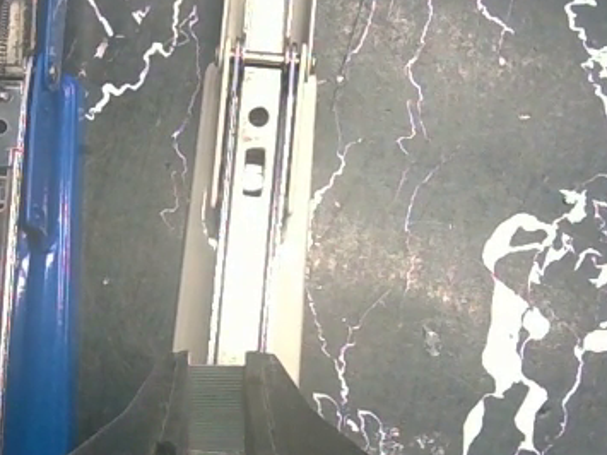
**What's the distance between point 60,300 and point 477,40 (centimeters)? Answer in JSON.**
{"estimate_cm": 14.1}

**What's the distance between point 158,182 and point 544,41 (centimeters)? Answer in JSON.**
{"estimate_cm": 12.0}

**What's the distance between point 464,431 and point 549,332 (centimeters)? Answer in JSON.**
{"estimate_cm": 3.7}

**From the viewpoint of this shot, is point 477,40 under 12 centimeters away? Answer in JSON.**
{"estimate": false}

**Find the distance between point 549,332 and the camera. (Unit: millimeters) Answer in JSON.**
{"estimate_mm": 215}

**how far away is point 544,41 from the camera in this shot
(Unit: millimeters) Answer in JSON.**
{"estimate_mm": 228}

